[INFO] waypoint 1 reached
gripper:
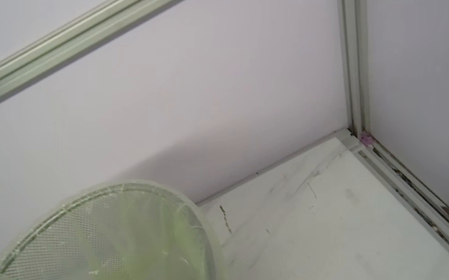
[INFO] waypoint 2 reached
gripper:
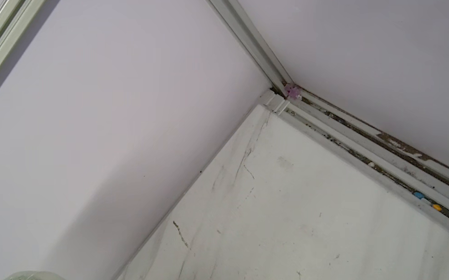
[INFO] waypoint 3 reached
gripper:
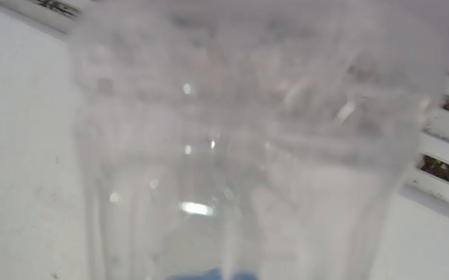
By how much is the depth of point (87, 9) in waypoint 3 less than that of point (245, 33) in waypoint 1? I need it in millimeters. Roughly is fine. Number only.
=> 258
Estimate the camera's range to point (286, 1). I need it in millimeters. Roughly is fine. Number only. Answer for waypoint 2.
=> 391
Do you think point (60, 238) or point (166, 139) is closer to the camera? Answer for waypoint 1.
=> point (60, 238)
